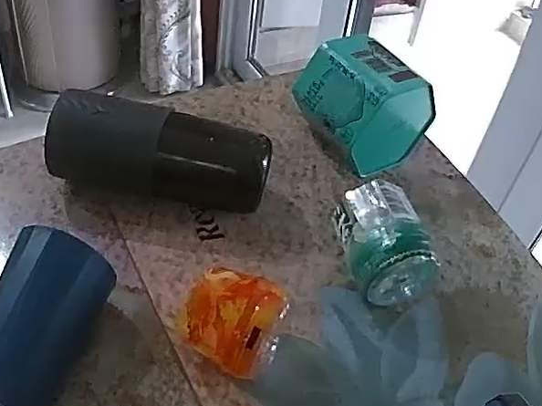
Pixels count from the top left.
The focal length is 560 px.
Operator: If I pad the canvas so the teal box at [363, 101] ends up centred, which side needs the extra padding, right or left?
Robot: Right
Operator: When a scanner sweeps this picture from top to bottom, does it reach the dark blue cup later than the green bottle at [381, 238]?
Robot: Yes
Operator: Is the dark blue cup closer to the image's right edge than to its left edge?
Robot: No
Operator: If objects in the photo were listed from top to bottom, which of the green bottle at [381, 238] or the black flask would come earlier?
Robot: The black flask
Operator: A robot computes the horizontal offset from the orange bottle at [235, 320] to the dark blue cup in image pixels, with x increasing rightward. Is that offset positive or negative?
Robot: Negative
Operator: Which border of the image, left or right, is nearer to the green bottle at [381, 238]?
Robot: Right
